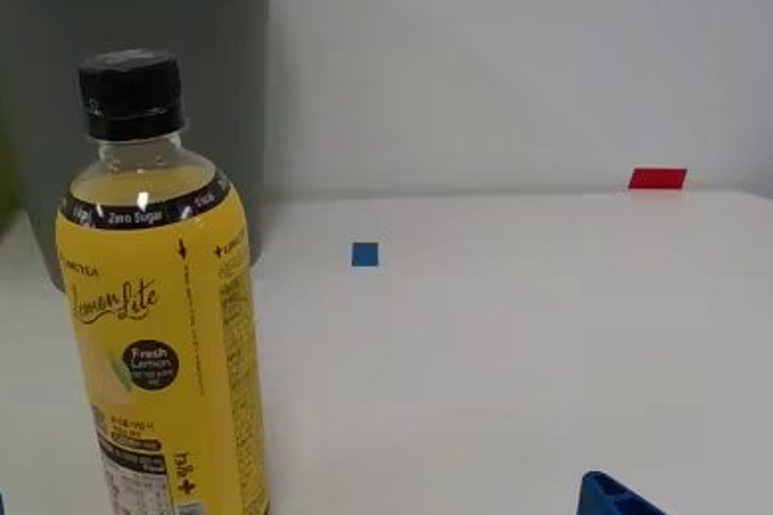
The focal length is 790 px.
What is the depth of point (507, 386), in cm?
42.0
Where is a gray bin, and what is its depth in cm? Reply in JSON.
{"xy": [28, 12], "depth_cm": 41.1}
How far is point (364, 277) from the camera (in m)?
0.540
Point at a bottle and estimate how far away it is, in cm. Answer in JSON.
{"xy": [155, 261], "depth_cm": 23.3}
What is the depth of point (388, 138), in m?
0.643
